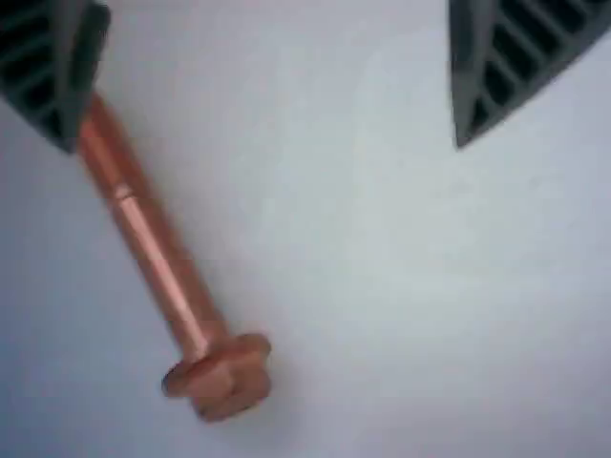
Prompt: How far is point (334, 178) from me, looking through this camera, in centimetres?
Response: roughly 20.0 centimetres

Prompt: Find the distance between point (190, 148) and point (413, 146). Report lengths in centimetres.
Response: roughly 10.3 centimetres

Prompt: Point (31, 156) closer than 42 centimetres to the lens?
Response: yes

